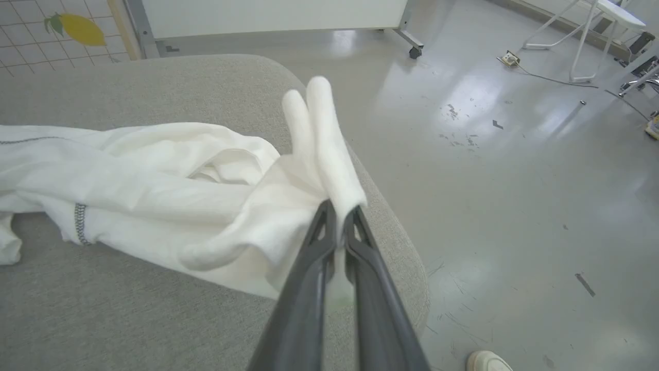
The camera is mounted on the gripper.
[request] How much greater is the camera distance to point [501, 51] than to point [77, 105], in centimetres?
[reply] 121.3 cm
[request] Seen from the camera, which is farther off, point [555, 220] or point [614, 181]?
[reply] point [614, 181]
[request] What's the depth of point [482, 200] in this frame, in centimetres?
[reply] 81.3 cm
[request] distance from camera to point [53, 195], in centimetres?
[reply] 17.9 cm
